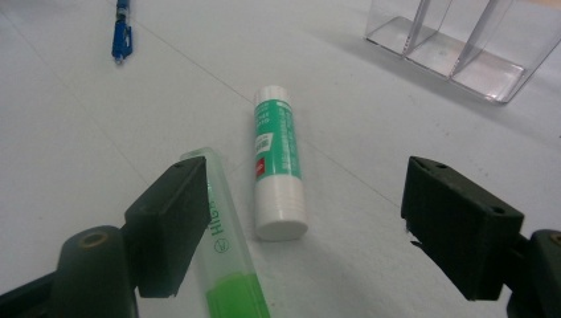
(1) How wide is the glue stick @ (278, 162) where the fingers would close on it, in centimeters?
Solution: 2.4
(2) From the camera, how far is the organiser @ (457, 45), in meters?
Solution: 0.222
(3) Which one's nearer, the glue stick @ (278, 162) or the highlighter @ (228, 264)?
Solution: highlighter
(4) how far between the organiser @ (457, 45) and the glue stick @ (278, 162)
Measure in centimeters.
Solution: 17.9
